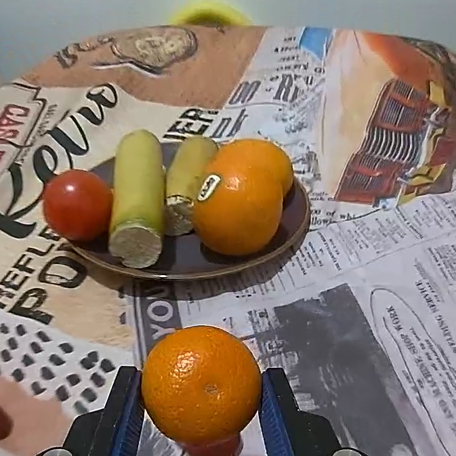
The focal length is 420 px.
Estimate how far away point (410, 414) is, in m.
0.195
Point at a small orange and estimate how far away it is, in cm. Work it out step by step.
Location: (201, 383)
Endpoints: (144, 364), (253, 417)
Apparent size = √((253 - 144)² + (417 - 364)²) = 121 px
True size ≈ 3.3 cm
Depth = focal length · true size / apparent size = 420 · 3.3 / 121 = 11.5 cm
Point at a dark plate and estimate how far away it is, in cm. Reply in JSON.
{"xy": [295, 231], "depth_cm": 28.5}
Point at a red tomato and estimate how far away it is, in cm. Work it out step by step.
Location: (78, 204)
Endpoints: (77, 169), (77, 242)
Apparent size = 242 - 169 = 73 px
True size ≈ 4.9 cm
Depth = focal length · true size / apparent size = 420 · 4.9 / 73 = 28.2 cm
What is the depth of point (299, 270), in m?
0.277
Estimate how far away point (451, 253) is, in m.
0.265
